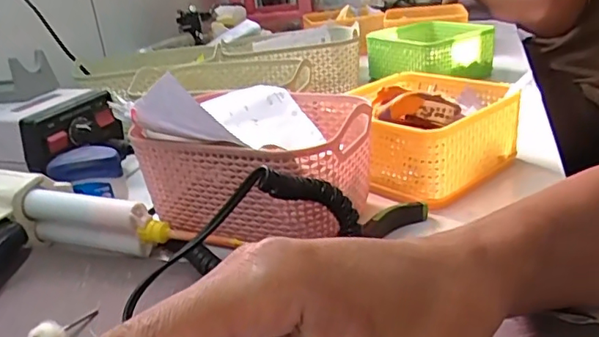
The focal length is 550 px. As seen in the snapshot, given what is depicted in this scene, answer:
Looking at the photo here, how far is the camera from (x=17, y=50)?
0.637 meters

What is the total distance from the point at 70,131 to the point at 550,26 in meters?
0.977

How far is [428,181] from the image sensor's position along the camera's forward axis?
16.06 inches

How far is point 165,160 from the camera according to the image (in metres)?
0.379

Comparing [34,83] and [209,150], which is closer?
[209,150]

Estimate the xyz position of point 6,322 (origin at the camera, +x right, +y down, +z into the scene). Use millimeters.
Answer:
(-184, 97, 344)

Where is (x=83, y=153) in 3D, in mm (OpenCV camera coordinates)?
(-180, -13, 458)

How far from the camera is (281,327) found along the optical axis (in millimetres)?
150

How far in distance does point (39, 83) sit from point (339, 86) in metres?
0.326

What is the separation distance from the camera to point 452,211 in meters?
0.409

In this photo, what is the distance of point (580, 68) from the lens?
3.910 ft

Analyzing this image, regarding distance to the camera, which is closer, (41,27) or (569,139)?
(41,27)

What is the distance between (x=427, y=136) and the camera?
0.392m

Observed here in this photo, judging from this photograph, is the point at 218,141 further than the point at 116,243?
No

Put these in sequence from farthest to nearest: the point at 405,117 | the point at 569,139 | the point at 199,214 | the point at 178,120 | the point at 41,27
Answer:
the point at 569,139
the point at 41,27
the point at 405,117
the point at 199,214
the point at 178,120

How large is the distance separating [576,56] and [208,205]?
1.084m

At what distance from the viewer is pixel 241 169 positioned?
34.9 cm

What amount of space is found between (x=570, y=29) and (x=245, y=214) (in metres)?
1.029

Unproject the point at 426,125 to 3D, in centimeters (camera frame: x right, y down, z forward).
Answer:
(11.0, -3.7, 47.3)

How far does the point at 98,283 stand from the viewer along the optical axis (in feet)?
1.210

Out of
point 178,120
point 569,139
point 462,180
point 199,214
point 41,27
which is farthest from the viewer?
point 569,139

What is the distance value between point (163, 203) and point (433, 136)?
0.202 m

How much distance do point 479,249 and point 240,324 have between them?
98 millimetres
